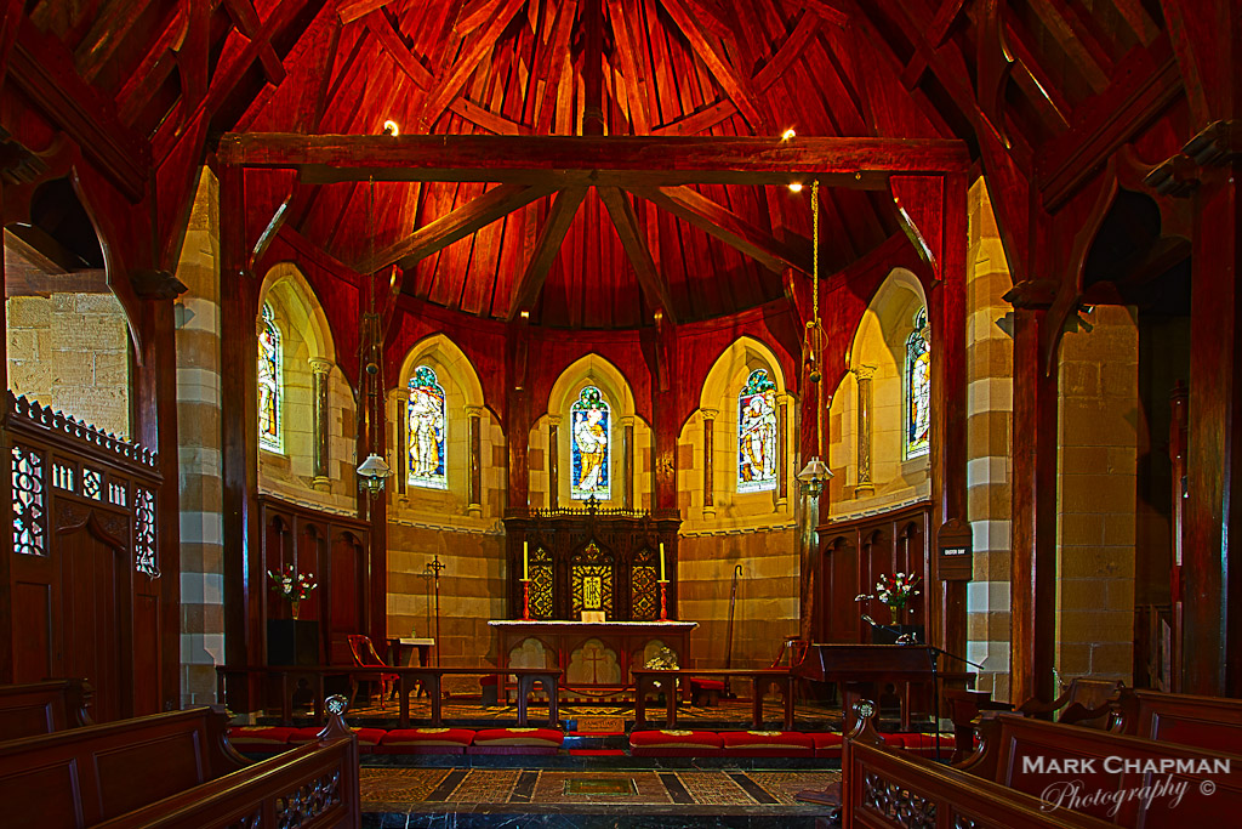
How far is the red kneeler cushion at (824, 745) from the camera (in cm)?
825.8
